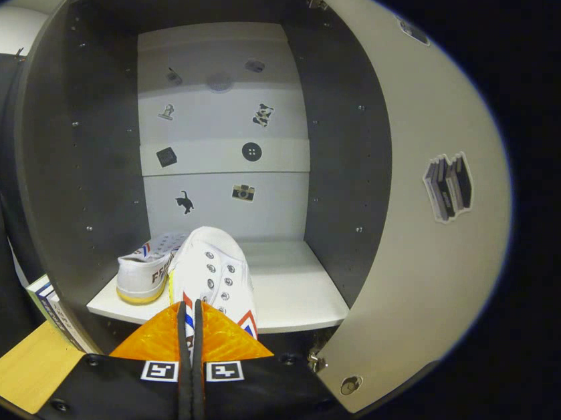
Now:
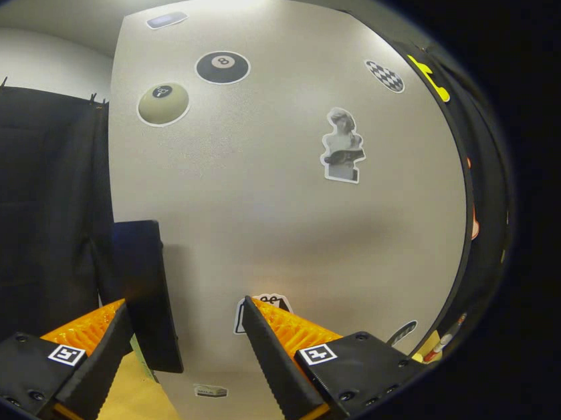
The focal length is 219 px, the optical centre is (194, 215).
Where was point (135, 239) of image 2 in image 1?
moved
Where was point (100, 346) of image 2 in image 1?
on the gripper
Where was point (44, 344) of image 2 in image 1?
on the gripper
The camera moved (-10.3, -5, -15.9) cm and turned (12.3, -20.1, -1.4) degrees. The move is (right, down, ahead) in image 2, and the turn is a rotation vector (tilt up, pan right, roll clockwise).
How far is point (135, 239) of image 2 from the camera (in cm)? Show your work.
Match in image 1: it moved, so can't triangulate
Estimated depth ≈ 13.3 cm
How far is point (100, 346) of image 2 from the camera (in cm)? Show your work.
Match in image 1: it moves with the camera, so can't triangulate
Estimated depth ≈ 8.1 cm
